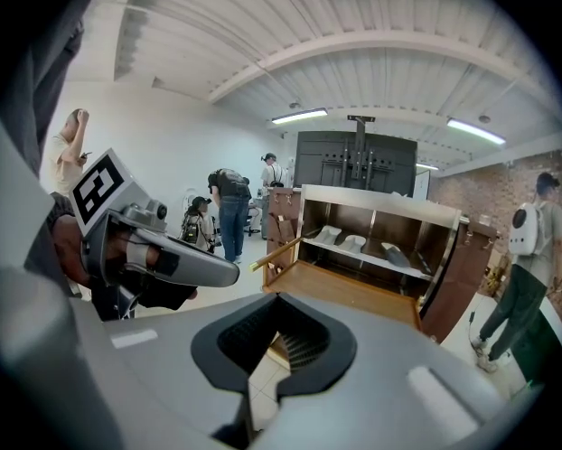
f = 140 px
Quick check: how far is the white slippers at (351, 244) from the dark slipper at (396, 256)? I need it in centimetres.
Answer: roughly 22.6 centimetres
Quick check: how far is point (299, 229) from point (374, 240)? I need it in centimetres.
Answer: roughly 53.9 centimetres
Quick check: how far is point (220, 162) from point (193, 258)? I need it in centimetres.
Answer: roughly 292.7 centimetres
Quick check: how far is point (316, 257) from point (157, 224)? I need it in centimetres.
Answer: roughly 118.7 centimetres
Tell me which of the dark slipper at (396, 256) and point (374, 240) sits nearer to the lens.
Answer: Pretty sure it's the dark slipper at (396, 256).
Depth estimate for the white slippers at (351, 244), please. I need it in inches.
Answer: Depth: 25.3 inches.
